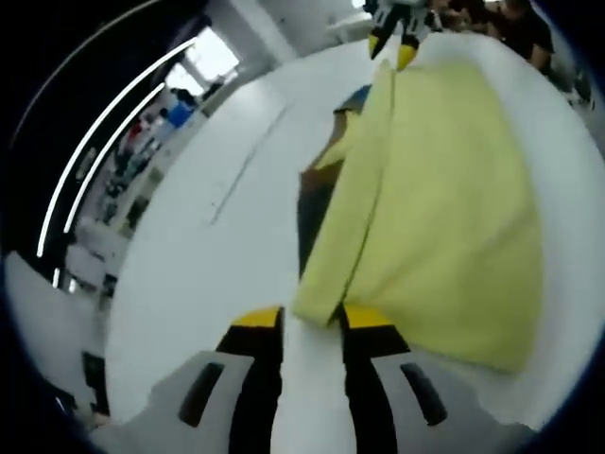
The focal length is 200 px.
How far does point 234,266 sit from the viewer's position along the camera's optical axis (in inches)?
7.59

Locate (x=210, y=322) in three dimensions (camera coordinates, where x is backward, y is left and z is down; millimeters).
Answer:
(-172, 104, 103)

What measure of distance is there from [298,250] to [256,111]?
41.3 cm

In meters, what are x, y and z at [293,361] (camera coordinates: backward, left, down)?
(-0.119, 0.012, 0.099)

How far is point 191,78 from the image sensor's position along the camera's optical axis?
3.50m

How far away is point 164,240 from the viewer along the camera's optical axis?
13.05 inches

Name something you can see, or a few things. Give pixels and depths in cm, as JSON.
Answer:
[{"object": "yellow garment", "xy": [443, 200], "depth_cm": 12.3}, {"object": "white bench", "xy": [208, 255], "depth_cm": 22.5}, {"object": "template", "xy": [312, 202], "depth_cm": 17.8}]

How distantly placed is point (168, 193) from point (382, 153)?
1.878 ft

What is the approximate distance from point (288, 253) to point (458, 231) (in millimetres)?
133

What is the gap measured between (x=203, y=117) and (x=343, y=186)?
2.39 metres

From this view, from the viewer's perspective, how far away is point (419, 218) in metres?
0.13

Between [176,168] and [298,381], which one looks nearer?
[298,381]

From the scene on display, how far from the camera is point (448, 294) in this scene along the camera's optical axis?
9.4cm

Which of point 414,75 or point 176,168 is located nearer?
point 414,75

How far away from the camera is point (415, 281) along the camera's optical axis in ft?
0.35

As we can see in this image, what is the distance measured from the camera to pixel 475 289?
0.09m

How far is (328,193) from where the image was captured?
0.17 meters

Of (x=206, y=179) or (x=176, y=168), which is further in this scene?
(x=176, y=168)
